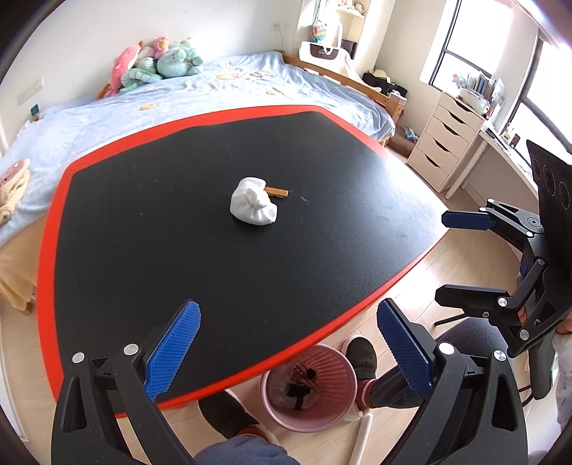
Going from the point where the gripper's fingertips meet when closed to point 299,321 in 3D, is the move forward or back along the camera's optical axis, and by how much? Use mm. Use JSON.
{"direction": "forward", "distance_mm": 80}

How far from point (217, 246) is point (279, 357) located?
139 millimetres

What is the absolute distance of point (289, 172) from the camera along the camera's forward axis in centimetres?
34.6

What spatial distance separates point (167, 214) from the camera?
0.259 meters

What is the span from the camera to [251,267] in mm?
237

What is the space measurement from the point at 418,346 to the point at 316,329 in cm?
15.0

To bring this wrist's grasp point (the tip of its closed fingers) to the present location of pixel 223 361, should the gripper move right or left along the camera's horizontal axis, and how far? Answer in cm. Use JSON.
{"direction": "left", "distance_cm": 6.0}

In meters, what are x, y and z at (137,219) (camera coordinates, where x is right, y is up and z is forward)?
(-0.205, 0.031, 0.245)

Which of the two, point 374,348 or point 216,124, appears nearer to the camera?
point 216,124

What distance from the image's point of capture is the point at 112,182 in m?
0.277

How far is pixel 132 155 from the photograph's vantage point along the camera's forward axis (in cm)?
32.3

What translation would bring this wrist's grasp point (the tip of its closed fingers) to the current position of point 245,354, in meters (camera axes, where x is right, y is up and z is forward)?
(-0.041, -0.069, 0.052)

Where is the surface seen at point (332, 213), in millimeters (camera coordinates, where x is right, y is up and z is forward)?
(61, 41, 306)

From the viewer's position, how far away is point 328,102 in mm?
781

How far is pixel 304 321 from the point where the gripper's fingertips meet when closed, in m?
0.093

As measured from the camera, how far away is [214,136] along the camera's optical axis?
383mm

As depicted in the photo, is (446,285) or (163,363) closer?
(163,363)

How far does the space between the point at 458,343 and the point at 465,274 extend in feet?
3.286

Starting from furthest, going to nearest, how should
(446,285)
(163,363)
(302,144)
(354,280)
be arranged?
(302,144), (354,280), (446,285), (163,363)

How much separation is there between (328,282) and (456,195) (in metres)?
1.808

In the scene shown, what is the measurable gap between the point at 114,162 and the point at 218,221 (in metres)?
0.286

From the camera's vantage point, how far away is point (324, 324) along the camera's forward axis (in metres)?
0.212

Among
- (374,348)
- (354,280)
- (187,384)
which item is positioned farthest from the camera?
(374,348)

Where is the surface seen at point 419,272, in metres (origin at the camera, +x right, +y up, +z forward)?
(0.591, -0.134, 0.874)

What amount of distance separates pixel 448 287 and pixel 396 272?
15.6 cm

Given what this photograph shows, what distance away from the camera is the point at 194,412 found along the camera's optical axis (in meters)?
0.447

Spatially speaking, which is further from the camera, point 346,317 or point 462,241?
point 462,241
